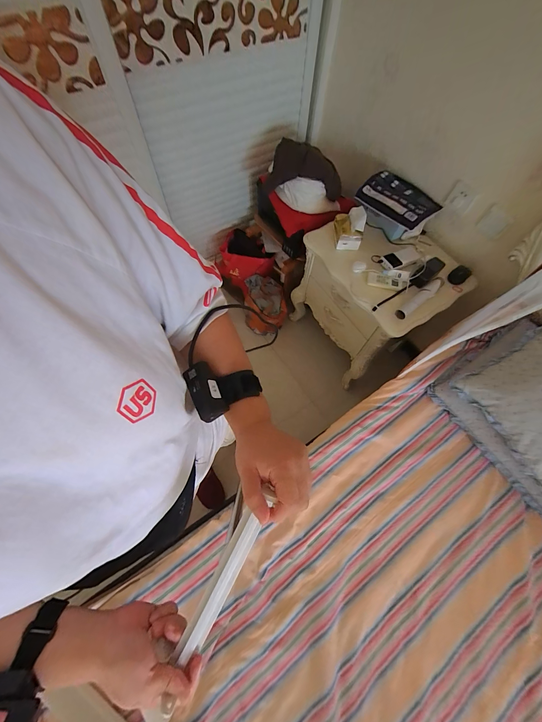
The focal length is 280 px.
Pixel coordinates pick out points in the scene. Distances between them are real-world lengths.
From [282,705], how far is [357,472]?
546 mm

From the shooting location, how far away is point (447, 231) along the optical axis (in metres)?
1.11

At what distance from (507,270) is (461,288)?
172 mm

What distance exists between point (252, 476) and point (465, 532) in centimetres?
84.7

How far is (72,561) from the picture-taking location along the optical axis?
0.26 metres

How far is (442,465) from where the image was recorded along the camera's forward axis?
0.86 meters

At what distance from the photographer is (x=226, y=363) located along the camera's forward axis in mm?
370

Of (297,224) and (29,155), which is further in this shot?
(297,224)

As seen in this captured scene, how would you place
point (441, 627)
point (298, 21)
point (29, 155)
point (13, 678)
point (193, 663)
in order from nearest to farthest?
point (29, 155) < point (13, 678) < point (193, 663) < point (441, 627) < point (298, 21)

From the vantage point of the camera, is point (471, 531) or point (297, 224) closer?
point (471, 531)

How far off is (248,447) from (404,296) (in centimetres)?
95.2

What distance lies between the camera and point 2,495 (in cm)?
19.9

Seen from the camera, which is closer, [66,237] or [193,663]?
[66,237]

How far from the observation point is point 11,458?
7.65 inches

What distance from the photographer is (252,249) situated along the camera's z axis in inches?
61.77

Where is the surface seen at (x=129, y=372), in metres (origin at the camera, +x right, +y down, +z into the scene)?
(-0.117, 0.009, 0.229)

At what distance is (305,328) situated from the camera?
5.286ft

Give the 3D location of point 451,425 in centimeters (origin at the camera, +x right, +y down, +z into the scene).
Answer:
(58.9, 21.2, 89.9)

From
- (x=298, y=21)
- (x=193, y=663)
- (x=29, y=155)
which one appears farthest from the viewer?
(x=298, y=21)

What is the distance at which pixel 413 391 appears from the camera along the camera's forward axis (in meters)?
0.91

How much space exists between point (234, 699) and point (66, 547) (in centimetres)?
71.8

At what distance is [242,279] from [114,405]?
1350mm

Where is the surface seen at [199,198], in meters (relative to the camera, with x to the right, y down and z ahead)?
(-0.358, -0.816, 1.386)
